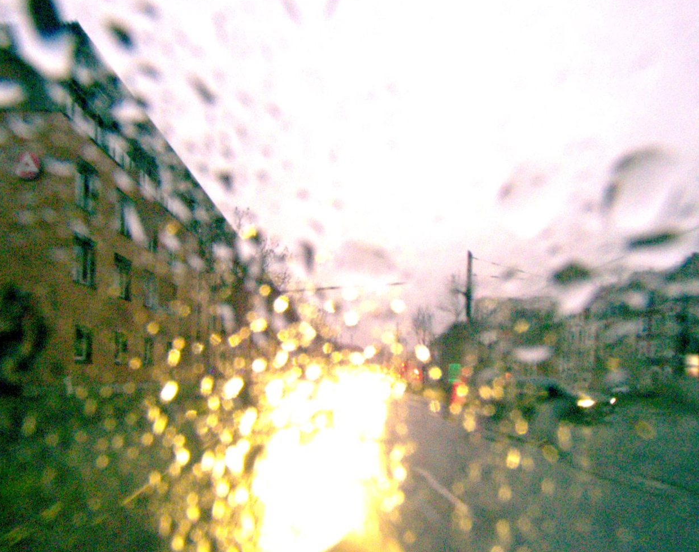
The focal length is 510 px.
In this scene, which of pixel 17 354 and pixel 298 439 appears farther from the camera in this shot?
pixel 17 354

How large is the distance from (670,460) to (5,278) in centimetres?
2180

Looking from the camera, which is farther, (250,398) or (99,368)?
(250,398)

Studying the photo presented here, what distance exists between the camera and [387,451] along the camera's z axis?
1025 centimetres

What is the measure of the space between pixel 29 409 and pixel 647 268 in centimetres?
8944

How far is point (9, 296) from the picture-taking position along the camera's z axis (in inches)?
732

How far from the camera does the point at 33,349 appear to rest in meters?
18.8

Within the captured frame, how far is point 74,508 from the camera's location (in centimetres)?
526

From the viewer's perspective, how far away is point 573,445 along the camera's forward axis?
38.2 ft

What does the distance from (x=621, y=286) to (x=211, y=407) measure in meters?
81.3

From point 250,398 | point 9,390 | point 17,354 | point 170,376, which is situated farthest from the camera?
point 170,376

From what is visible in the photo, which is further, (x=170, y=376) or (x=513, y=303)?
(x=170, y=376)

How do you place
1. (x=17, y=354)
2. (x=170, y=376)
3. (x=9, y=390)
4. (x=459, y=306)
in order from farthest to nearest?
(x=459, y=306), (x=170, y=376), (x=9, y=390), (x=17, y=354)

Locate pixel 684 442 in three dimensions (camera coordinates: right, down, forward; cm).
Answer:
(794, 403, 1234)

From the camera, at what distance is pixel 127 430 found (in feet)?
38.7

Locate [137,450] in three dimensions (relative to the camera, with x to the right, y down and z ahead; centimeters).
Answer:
(-422, 340, 939)

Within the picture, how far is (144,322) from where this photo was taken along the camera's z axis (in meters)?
27.5

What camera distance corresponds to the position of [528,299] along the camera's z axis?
24.1 metres

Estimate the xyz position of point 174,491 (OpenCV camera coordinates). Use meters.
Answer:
(-2.42, 2.94, 6.48)

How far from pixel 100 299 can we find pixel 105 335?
5.56 feet

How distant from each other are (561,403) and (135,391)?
20.5m

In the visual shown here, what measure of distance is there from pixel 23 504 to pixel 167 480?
258 centimetres

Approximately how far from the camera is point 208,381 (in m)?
39.9
